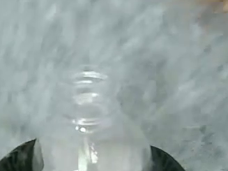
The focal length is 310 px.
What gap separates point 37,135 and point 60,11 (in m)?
0.064

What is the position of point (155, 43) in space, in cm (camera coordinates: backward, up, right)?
(-15.0, 1.9, 1.9)

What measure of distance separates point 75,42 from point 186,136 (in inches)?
3.03

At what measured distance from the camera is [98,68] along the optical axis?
0.151m

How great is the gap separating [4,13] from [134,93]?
0.233ft

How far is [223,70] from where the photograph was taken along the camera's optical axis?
157mm

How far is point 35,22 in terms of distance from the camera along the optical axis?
141mm

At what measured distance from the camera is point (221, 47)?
15.3 cm

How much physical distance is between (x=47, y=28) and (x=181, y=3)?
6.1 centimetres

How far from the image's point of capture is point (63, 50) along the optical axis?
0.482 feet

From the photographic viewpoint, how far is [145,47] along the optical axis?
15.0 cm

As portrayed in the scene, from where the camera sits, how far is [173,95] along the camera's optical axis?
0.160 meters

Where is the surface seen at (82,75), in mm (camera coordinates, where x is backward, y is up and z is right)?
(-150, 5, -15)

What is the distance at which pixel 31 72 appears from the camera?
0.489 ft

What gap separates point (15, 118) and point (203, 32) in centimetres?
10.0

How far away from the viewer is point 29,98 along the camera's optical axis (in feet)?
0.503

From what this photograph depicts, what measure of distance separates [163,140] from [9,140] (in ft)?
0.267

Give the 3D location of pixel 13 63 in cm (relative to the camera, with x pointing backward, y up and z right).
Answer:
(-14.7, 1.1, -4.7)
